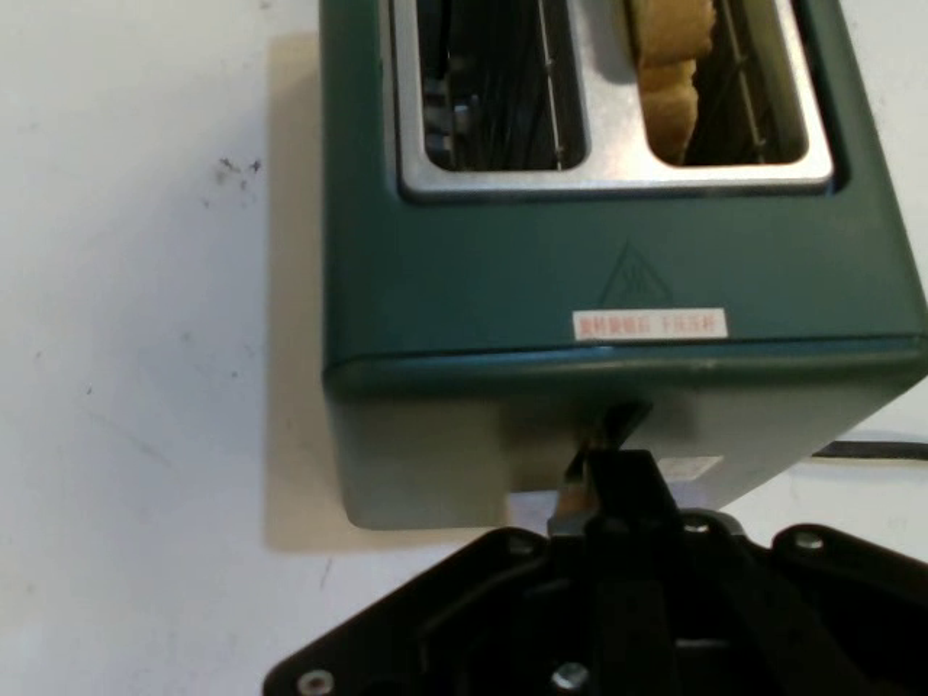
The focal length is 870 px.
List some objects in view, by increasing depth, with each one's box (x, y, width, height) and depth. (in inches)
1. green toaster: [320, 0, 608, 529]; 7.0 in
2. bread slice: [639, 61, 60, 103]; 7.8 in

